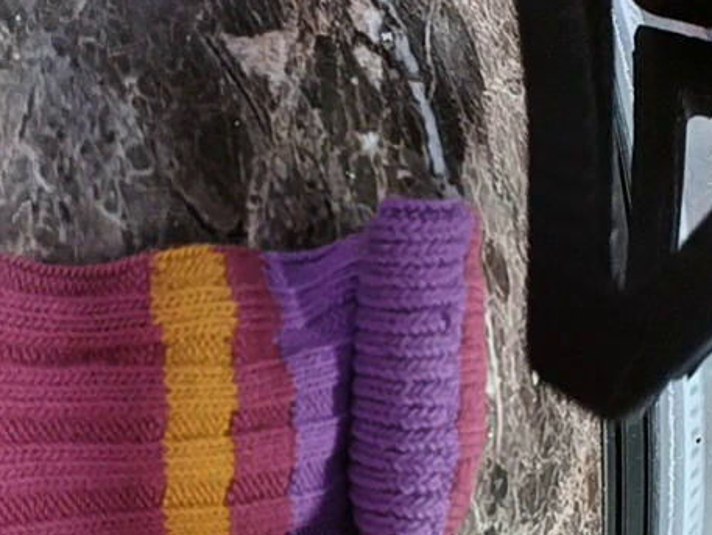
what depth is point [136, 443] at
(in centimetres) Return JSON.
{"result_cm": 7}
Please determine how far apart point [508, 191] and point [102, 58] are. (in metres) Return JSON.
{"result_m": 0.11}
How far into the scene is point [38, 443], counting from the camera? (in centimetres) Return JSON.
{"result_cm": 6}
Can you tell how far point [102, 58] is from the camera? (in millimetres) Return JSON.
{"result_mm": 77}
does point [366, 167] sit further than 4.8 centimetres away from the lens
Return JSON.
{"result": true}
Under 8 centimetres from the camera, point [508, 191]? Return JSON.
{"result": false}
